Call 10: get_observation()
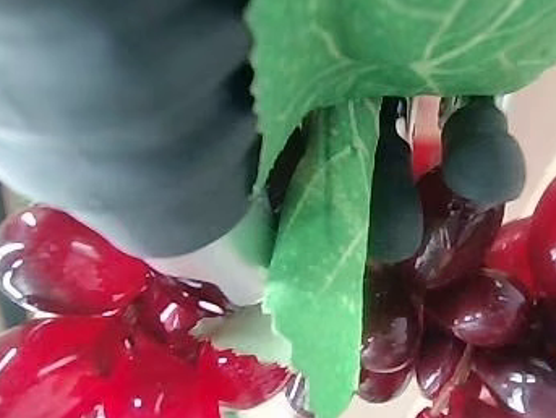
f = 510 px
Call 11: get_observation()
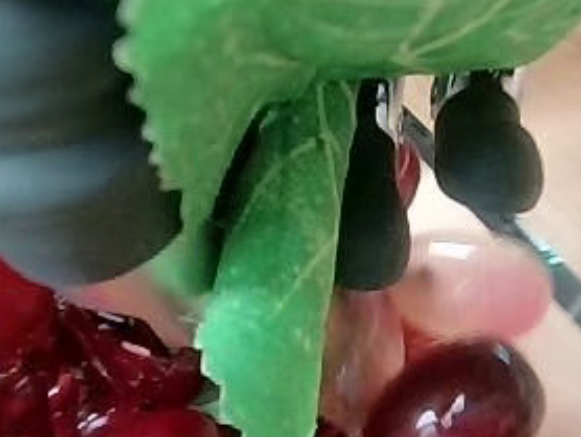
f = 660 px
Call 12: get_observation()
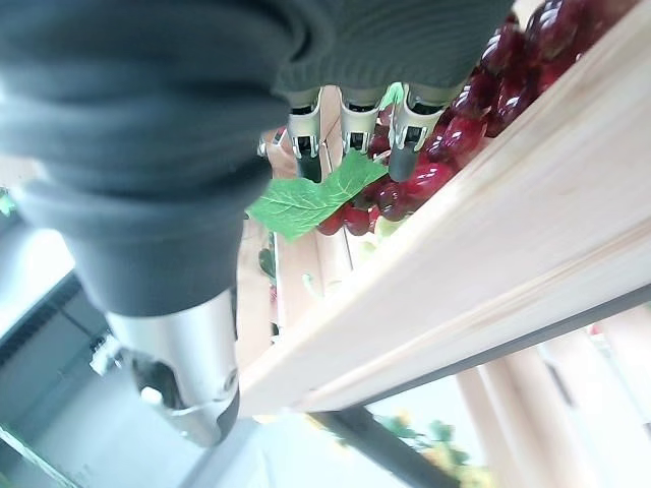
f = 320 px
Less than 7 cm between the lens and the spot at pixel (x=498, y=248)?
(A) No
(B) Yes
A
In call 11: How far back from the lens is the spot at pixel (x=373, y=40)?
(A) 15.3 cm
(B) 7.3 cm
B
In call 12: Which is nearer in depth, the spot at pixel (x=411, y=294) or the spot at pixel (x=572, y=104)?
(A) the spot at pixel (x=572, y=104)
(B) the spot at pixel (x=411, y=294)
A
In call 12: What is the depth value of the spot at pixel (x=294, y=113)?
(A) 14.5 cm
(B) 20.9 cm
A
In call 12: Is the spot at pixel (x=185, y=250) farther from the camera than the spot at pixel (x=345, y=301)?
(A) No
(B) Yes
A
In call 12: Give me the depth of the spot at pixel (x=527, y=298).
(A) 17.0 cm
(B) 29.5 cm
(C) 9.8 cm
A
